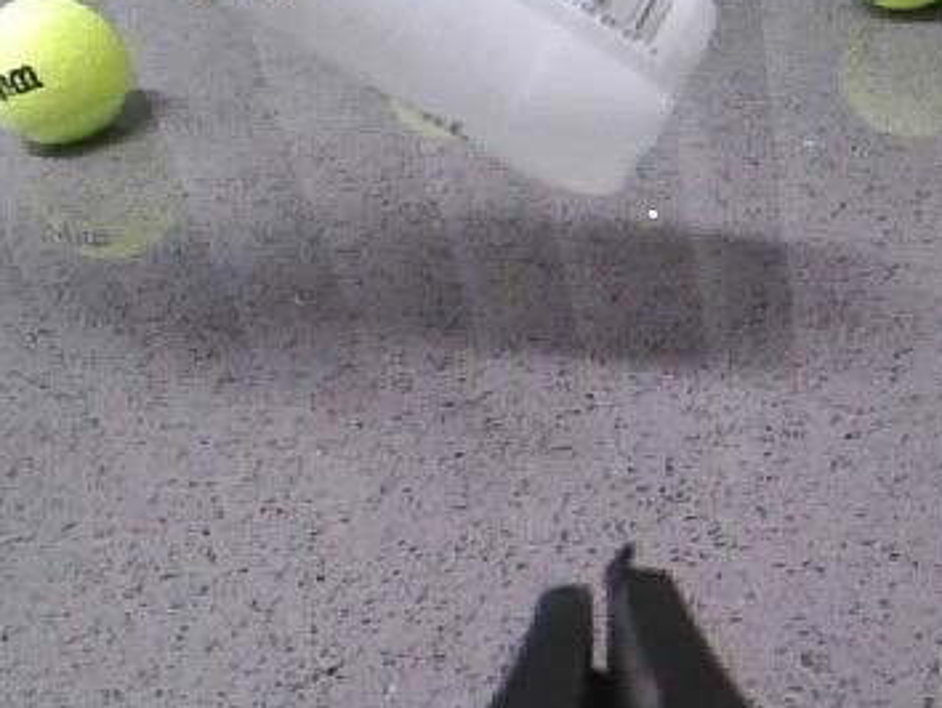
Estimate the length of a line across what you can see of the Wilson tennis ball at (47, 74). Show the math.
Physical size: about 6.4 cm
Edge pixels: (19, 132), (82, 6)
Size in the image = sqrt((82 - 19)^2 + (132 - 6)^2) = 141 px
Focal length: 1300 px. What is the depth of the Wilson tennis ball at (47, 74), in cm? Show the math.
Depth = focal length * physical size / size in the image = 1300 * 6.4 / 141 = 59.0 cm
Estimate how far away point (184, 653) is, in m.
0.333
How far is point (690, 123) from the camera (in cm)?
53.0
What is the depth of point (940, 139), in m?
0.485
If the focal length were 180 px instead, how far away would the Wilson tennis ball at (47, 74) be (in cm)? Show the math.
Depth = focal length * physical size / size in the image = 180 * 6.4 / 141 = 8.2 cm
